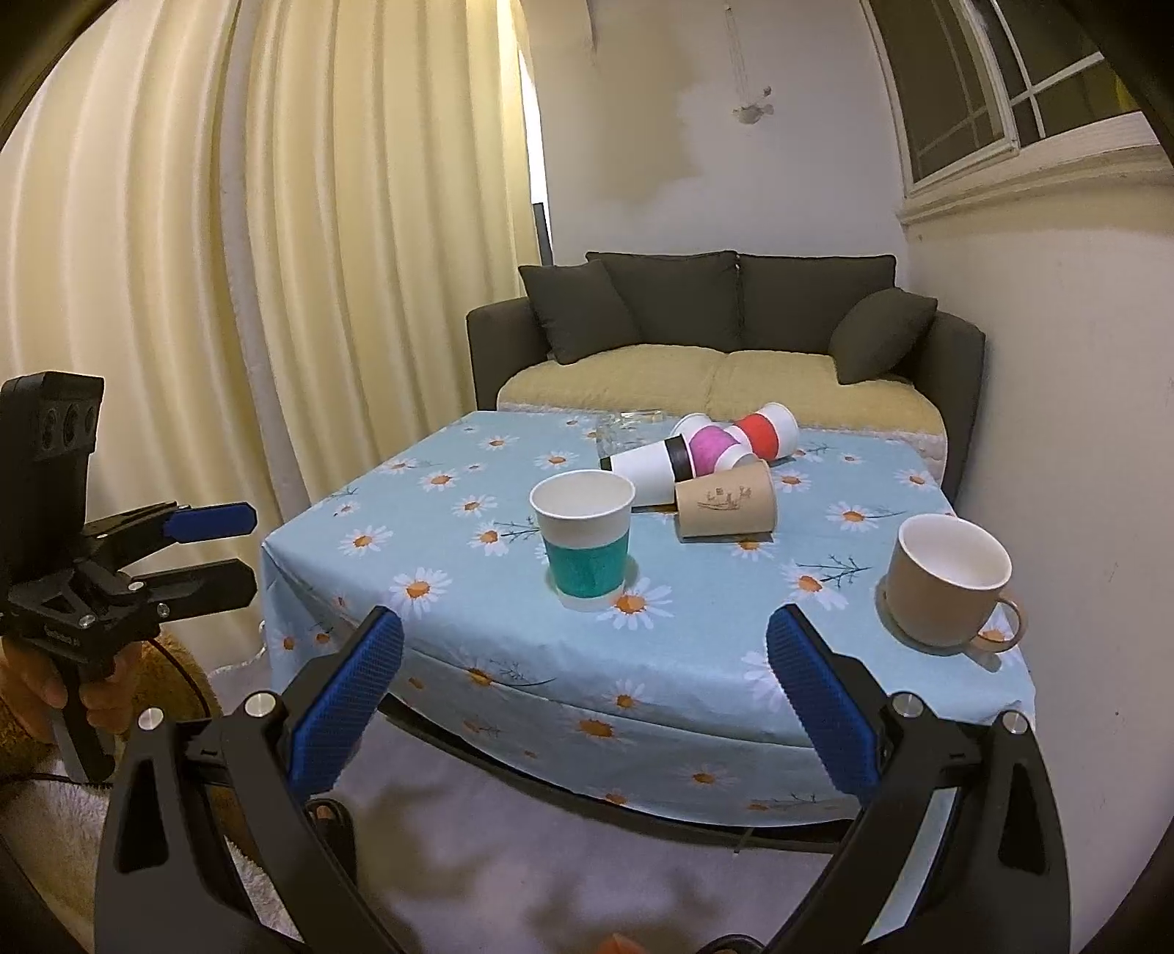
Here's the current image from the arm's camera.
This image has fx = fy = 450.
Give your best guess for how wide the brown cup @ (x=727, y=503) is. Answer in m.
Around 0.06 m.

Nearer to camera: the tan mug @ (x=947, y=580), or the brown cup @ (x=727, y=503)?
The tan mug.

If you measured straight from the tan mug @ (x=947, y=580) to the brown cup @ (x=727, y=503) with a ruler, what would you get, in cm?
Around 21 cm.

